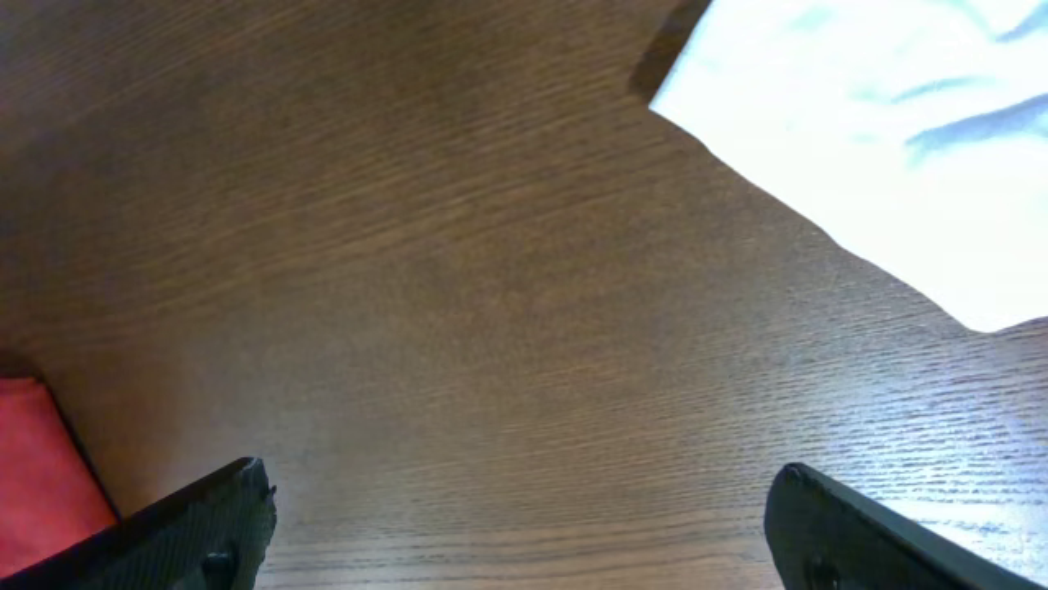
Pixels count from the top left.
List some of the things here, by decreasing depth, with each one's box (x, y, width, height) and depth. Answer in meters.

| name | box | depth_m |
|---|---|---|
| red cloth | [0, 379, 116, 198] | 0.283 |
| white cloth | [650, 0, 398, 331] | 0.171 |

